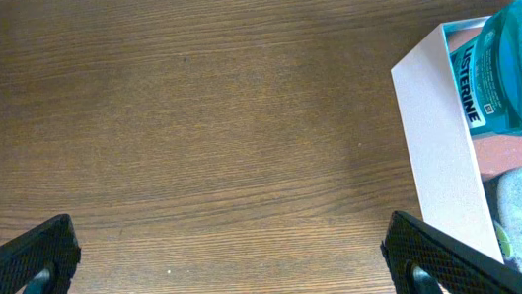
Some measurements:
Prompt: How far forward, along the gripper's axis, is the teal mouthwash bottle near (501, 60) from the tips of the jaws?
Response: about 10.3cm

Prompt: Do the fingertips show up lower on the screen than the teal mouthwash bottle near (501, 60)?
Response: yes

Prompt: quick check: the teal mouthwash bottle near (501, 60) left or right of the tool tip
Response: right

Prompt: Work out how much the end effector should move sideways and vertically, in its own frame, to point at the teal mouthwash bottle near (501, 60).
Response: 15.1cm to the right, 2.3cm up

